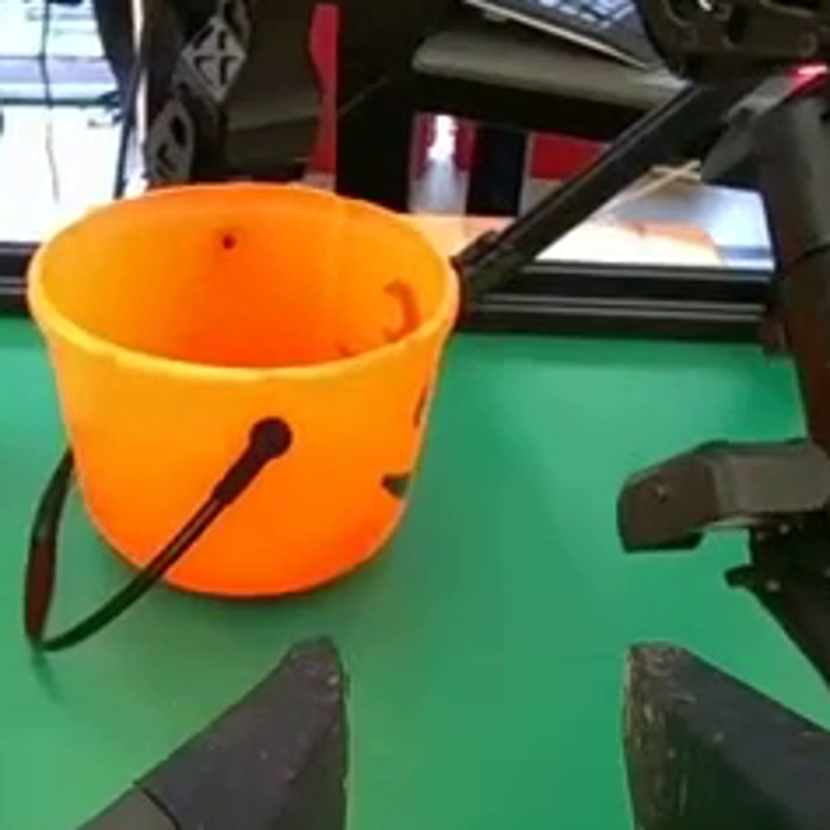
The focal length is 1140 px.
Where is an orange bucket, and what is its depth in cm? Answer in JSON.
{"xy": [246, 302], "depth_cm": 57.0}
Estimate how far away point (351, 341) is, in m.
0.560
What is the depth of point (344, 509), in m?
0.475
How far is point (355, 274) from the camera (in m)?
0.546
